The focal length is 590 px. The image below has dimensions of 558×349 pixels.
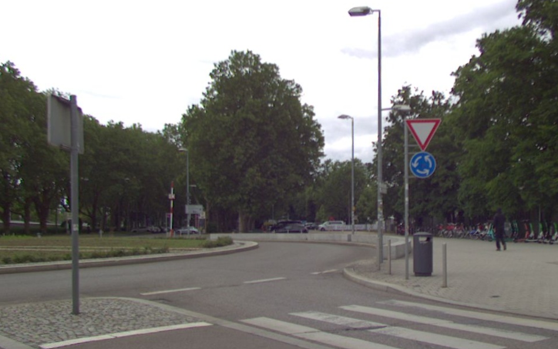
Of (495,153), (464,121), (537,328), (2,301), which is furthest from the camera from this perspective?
(464,121)

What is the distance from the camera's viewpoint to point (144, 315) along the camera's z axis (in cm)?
945

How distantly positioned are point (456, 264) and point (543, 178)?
1540 cm

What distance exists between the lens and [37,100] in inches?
3217

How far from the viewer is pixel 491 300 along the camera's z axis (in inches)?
407

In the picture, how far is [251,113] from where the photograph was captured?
215 ft

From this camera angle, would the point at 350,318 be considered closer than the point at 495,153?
Yes

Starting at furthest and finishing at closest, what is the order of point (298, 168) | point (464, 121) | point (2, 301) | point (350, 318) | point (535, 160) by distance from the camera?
point (298, 168), point (464, 121), point (535, 160), point (2, 301), point (350, 318)

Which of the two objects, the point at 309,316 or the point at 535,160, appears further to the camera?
the point at 535,160

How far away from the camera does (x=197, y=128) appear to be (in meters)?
67.5

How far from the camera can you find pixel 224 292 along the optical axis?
1285cm

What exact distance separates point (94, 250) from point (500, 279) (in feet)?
56.7

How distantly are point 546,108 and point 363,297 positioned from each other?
74.0 ft

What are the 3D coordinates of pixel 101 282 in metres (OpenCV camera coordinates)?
(-4.49, 2.68, 14.94)

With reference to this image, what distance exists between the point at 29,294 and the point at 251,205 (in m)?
53.2

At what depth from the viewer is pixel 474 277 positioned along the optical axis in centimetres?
1341

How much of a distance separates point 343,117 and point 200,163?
3073 centimetres

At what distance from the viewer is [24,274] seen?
17172mm

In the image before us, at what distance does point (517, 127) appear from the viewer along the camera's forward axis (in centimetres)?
3499

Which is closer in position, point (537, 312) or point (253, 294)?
point (537, 312)

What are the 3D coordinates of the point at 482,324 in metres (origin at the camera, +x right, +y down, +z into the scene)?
(2.96, 2.11, 8.22)

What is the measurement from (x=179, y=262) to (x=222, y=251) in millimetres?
4075

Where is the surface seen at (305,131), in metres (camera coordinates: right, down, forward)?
(3.34, -4.92, 71.34)
